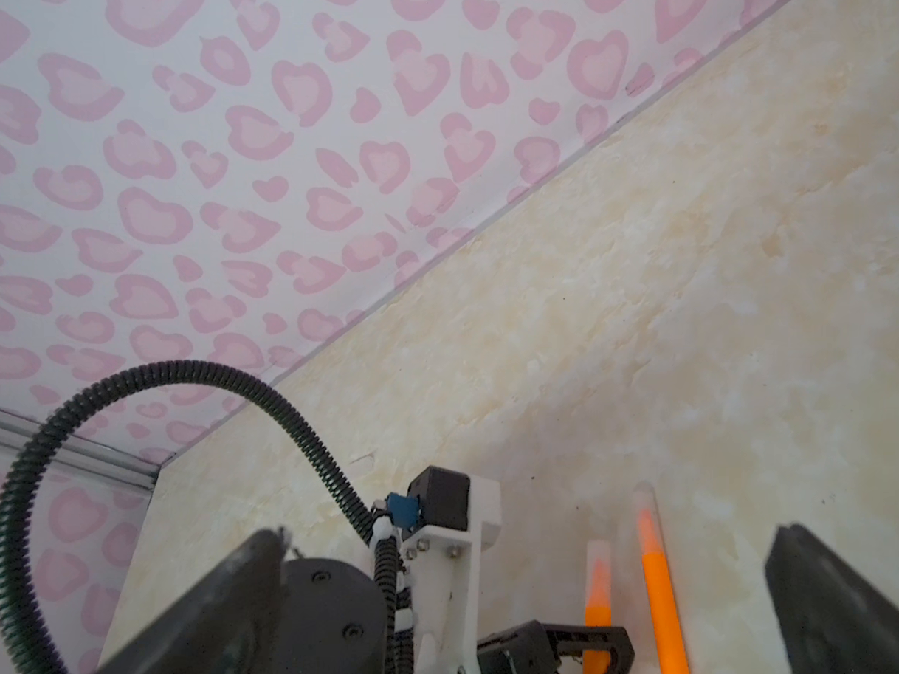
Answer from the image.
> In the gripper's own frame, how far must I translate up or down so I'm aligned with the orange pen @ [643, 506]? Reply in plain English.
You'd move 0.193 meters down.
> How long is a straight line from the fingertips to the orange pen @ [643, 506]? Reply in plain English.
Around 0.270 meters to the orange pen @ [643, 506].
